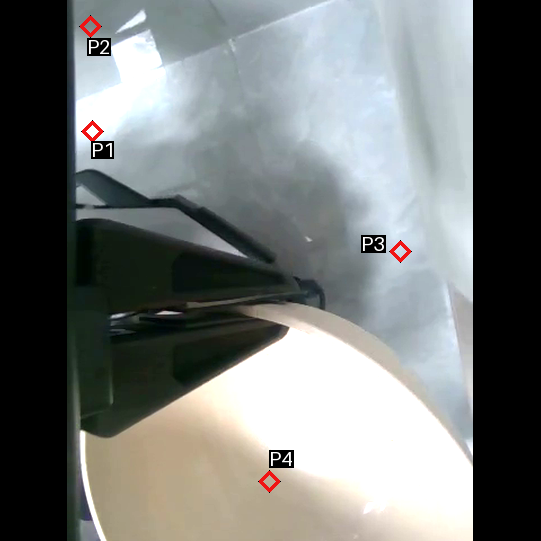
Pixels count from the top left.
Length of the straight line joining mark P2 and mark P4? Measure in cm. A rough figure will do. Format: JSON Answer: {"result_cm": 60}
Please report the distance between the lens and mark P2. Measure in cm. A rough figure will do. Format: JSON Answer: {"result_cm": 50}
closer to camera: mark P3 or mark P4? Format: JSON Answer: {"result": "mark P4"}
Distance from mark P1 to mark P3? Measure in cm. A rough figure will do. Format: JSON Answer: {"result_cm": 63}
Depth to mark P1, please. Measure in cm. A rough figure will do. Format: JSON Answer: {"result_cm": 72}
